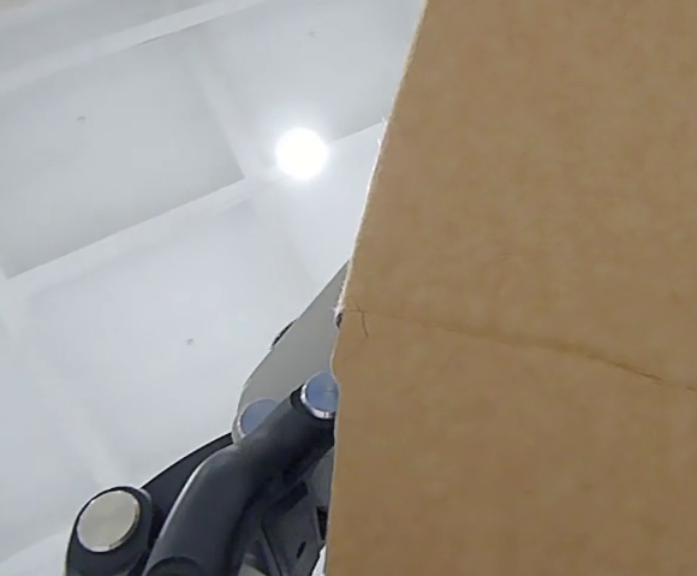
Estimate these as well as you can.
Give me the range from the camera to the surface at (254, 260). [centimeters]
~611.6 cm.
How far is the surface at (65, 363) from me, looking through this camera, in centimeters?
~614.0 cm.
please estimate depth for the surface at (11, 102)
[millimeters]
~5532 mm.
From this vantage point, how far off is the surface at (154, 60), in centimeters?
~554.3 cm.
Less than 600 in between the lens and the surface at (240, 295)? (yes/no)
Yes.
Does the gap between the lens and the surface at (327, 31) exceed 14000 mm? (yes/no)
No.
